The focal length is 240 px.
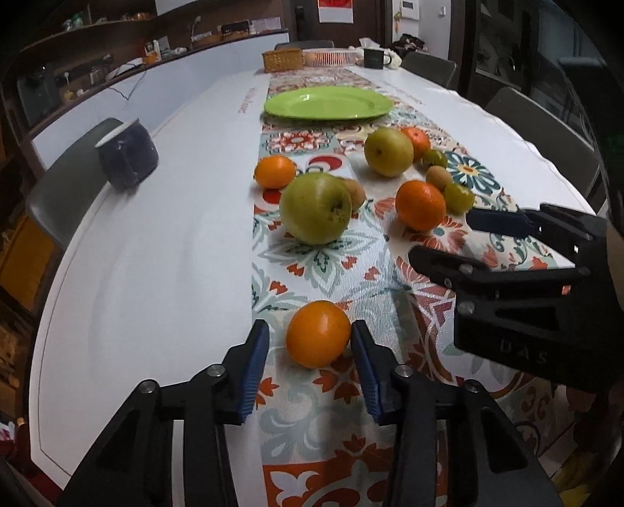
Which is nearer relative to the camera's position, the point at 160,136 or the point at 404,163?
the point at 404,163

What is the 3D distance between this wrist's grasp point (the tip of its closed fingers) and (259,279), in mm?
51

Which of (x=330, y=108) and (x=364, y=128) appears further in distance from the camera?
(x=330, y=108)

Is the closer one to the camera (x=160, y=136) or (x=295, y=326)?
(x=295, y=326)

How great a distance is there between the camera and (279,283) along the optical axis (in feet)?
0.515

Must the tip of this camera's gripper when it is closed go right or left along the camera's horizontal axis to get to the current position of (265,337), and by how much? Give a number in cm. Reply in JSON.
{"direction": "left", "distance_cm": 2.1}

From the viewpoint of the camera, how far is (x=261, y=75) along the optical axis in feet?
2.316

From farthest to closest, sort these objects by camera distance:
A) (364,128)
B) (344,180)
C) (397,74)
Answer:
1. (397,74)
2. (364,128)
3. (344,180)

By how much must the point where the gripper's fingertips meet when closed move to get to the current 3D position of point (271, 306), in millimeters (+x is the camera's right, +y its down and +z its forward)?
(-24, -9, 17)

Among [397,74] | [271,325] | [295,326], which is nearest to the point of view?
[295,326]

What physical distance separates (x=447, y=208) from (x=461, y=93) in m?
2.117

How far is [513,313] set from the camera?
0.206 feet

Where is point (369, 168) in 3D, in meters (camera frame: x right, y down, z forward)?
(0.063, -0.101, 0.230)

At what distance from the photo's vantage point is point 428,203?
150 millimetres

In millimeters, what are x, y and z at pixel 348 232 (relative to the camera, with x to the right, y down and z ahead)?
(29, -25, 179)

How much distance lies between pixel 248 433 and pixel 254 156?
0.274 m

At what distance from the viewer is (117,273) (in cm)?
17.4

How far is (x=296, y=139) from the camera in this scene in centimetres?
28.1

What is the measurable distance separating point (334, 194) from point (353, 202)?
36mm

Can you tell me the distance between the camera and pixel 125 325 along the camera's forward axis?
0.143 m

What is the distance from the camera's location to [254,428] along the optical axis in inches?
4.12

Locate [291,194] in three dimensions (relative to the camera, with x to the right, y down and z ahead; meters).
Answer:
(-0.011, -0.044, 0.145)

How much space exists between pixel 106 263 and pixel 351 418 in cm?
25.8

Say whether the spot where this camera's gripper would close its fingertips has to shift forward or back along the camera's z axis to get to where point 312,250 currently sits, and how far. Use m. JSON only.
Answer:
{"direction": "forward", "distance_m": 0.041}

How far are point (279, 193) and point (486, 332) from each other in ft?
0.639

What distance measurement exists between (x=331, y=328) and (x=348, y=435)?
2.35 inches

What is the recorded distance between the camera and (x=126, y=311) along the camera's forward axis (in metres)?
0.151
